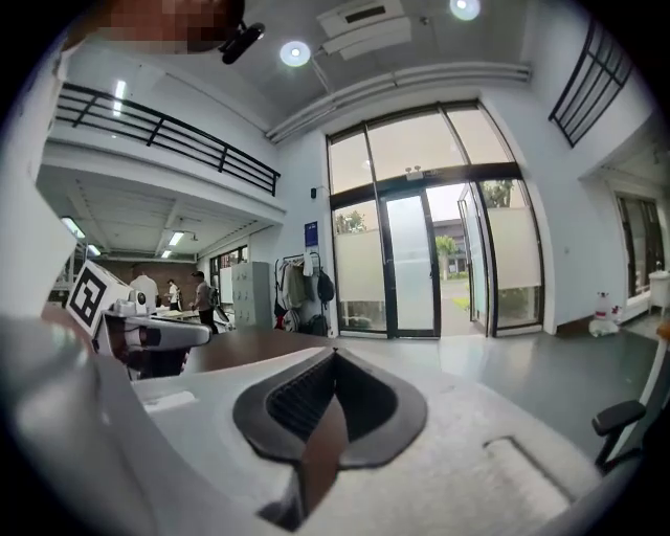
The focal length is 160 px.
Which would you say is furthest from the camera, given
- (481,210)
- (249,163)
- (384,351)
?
(249,163)

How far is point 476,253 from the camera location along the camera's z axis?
6.512 feet

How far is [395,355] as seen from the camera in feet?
1.72

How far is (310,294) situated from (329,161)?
272.8 cm

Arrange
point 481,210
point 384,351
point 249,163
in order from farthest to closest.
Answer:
point 249,163 > point 481,210 > point 384,351

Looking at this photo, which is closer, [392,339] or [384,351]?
[384,351]

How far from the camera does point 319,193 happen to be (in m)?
2.71

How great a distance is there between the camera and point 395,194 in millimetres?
2379

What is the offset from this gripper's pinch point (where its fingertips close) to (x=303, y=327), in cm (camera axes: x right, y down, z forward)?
(-58.5, 91.2, 252.9)

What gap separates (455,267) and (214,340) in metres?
3.08

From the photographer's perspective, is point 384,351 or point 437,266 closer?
point 384,351

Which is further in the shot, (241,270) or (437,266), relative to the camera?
(241,270)

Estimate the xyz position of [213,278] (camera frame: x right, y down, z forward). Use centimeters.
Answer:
(-451.6, 27.0, 491.6)

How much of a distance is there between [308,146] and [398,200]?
2.32 m

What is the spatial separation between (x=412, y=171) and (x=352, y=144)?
4.767 feet

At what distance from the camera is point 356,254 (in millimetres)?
2713

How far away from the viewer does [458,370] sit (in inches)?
47.03

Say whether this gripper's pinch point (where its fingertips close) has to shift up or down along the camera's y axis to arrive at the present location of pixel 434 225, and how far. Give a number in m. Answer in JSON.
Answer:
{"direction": "up", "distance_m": 0.760}

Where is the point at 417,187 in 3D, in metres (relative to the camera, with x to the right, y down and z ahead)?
(1.253, -1.314, 2.170)

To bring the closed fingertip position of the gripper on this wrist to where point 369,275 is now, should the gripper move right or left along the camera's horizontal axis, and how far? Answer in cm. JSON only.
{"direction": "right", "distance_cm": 53.7}

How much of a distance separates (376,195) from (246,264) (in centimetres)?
280.9

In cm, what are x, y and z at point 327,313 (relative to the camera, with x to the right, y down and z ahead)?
(-16.2, 67.4, 249.3)

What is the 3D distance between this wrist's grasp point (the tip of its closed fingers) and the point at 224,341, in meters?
0.91

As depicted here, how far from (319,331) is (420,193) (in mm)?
2677

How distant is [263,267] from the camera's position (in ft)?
10.34

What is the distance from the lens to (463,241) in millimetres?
2186

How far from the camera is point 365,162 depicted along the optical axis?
2.60 meters
